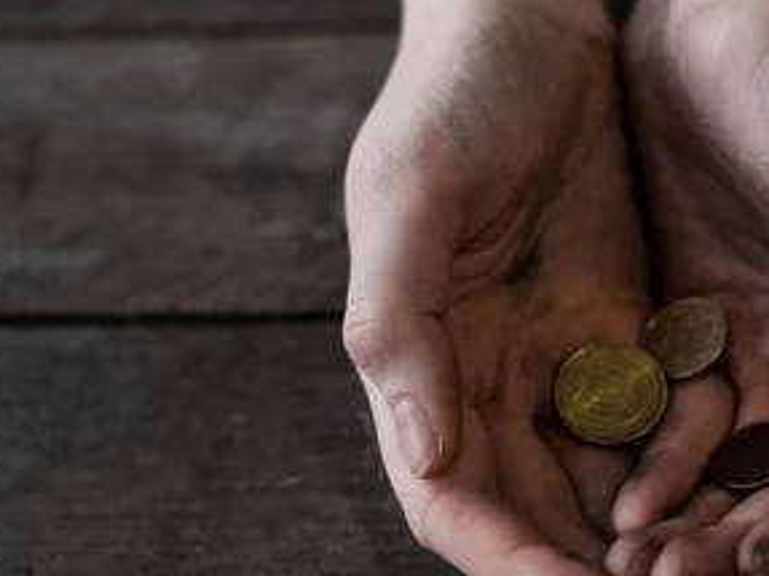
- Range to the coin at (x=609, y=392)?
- Approx. 53.1 cm
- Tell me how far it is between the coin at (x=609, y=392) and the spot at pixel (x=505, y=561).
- Approx. 6.0 cm
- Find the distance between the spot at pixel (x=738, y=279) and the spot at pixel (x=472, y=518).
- Approx. 9.9 cm
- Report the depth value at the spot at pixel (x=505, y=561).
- Approx. 48.4 cm
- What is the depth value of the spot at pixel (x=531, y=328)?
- Approx. 54.5 cm
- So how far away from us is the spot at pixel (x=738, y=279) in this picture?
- Approx. 55.6 cm
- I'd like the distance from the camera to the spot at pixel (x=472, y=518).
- Approx. 49.0 cm
